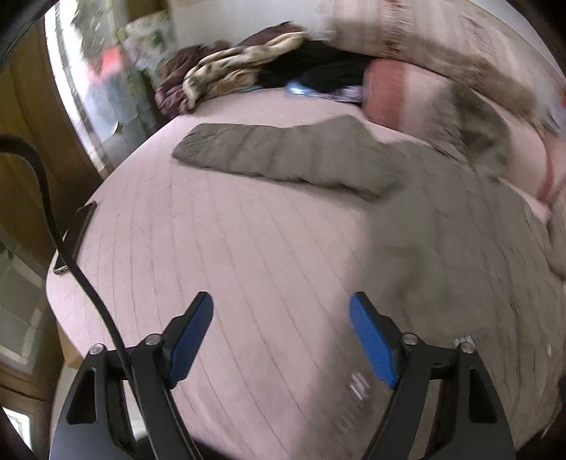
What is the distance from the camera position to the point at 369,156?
0.273 meters

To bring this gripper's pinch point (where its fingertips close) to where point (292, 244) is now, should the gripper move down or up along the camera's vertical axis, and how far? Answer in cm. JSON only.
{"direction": "up", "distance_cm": 2.6}

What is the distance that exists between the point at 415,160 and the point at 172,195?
0.434 metres

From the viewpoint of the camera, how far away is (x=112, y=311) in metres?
0.199

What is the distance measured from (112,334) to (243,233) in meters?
0.210

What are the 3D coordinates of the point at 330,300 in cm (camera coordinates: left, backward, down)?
(-5.0, -21.3, 6.5)

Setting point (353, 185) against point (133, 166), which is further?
point (133, 166)

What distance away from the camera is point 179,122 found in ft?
1.606

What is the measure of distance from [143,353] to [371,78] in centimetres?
72.2

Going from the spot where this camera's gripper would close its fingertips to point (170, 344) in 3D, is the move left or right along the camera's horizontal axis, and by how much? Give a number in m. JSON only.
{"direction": "left", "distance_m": 0.042}

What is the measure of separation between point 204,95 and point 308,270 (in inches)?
24.47

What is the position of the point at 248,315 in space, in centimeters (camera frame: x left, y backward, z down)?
(3.3, -20.4, 7.7)

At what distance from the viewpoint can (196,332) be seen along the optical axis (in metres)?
0.085

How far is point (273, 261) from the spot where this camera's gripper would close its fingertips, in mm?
111

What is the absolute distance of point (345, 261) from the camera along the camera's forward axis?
0.241 m

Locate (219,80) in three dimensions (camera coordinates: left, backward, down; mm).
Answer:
(189, -515, -473)

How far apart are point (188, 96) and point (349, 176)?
19.70 inches

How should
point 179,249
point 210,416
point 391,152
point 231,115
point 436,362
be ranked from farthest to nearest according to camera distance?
point 231,115 → point 391,152 → point 179,249 → point 210,416 → point 436,362

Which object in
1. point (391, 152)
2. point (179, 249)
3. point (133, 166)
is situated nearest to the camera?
point (179, 249)

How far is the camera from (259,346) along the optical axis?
185 millimetres

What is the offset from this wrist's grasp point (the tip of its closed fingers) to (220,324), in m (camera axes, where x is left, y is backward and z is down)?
(0.061, -0.067, 0.052)

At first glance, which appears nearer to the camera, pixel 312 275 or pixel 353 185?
pixel 312 275

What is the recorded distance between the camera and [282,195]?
0.304 meters

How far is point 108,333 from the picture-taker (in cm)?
18.3

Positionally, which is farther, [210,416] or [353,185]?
[353,185]

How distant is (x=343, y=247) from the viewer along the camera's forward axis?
0.828 feet

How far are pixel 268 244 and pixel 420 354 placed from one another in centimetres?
20.9
